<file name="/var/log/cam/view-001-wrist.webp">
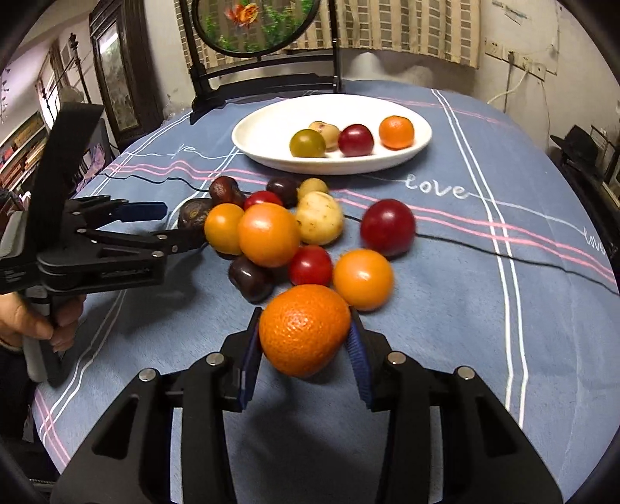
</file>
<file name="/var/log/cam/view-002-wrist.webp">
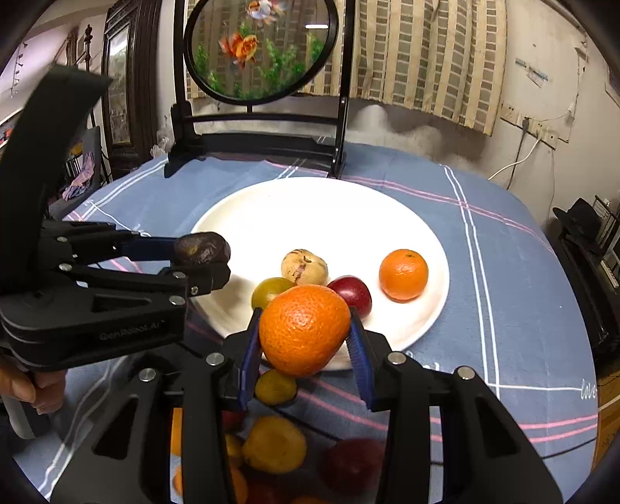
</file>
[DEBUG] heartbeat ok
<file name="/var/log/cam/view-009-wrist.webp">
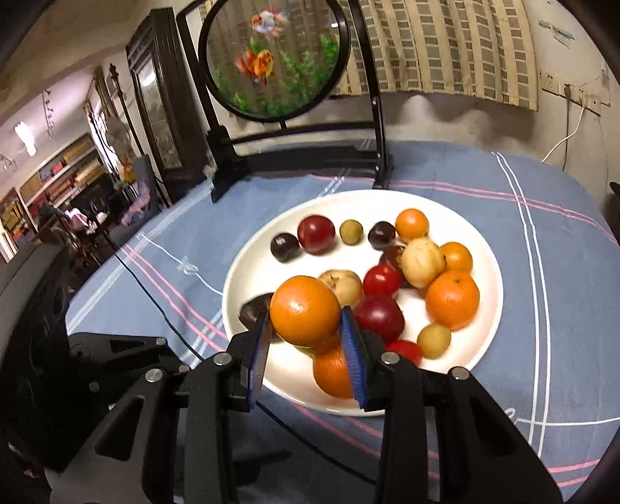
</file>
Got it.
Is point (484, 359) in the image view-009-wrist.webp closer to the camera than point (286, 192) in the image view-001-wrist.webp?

yes

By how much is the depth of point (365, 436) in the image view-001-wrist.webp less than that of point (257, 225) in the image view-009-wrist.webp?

0.24 meters

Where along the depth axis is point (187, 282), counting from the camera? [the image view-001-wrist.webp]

0.17 meters

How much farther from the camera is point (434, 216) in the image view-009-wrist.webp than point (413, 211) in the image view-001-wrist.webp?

0.05 meters

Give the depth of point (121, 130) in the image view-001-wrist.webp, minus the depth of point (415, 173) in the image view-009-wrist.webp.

0.86 meters

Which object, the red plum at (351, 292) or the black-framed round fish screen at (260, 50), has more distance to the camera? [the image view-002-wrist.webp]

the black-framed round fish screen

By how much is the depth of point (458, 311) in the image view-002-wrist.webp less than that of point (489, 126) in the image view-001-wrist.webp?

0.10 meters

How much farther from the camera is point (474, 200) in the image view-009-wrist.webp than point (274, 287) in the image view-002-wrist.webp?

0.09 meters

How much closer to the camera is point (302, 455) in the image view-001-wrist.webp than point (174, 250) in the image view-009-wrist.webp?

0.27 meters

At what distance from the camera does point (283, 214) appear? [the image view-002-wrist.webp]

0.29 meters

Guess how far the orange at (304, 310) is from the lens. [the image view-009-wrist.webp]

0.10 meters

